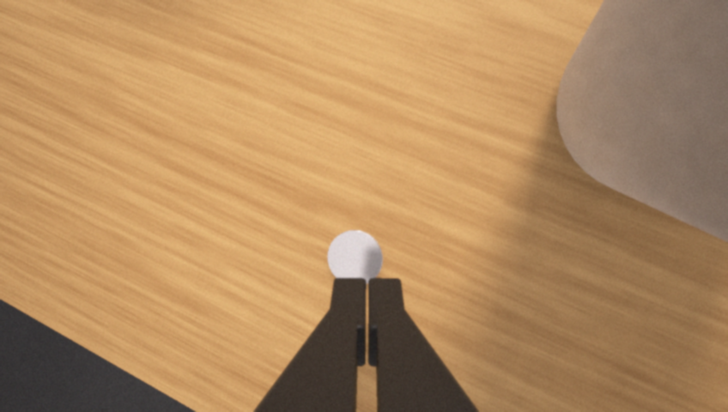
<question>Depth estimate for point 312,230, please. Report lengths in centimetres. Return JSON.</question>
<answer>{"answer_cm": 15.9}</answer>
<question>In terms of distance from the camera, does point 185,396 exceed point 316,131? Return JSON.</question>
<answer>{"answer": true}</answer>
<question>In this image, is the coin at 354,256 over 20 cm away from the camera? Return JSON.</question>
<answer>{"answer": false}</answer>
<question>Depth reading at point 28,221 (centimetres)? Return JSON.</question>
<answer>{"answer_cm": 18.9}</answer>
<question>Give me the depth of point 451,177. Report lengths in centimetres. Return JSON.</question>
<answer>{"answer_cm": 14.5}</answer>
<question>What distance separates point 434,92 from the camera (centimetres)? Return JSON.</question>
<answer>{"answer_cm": 14.4}</answer>
